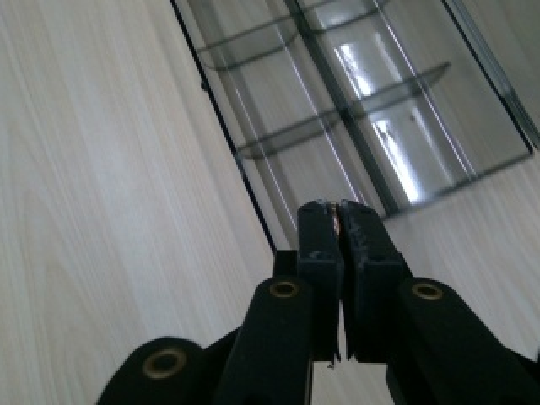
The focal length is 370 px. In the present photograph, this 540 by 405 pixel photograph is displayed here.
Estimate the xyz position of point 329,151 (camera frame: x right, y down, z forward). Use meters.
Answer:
(0.034, -0.029, 0.207)

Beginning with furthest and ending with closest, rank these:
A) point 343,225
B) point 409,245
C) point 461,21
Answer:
1. point 461,21
2. point 409,245
3. point 343,225

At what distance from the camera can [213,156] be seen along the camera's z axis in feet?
0.697

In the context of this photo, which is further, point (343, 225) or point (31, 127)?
point (31, 127)

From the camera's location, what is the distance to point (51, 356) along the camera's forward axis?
0.655 ft

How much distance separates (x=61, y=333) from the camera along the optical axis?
20.1 centimetres

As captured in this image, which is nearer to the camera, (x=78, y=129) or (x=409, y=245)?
(x=409, y=245)

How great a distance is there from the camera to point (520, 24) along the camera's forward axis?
0.697 feet

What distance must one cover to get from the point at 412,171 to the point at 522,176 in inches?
2.49

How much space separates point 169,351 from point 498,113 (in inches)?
8.69

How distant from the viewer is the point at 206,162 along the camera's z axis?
0.212 m

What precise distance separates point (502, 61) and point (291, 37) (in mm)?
127

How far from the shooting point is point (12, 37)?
23.6 centimetres

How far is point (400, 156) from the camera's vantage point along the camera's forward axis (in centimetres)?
20.3

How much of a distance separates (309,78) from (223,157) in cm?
6.9

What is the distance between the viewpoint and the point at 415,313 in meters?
0.061

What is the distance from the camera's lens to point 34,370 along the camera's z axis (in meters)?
0.199

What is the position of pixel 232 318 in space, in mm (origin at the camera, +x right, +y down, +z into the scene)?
(-20, 61, 196)

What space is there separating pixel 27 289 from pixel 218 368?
191 millimetres

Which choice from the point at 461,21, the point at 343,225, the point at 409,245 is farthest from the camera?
the point at 461,21

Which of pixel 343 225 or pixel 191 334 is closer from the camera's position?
pixel 343 225

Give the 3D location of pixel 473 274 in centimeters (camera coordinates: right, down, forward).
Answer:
(11.0, 3.9, 19.0)

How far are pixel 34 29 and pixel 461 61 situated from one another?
26.1cm
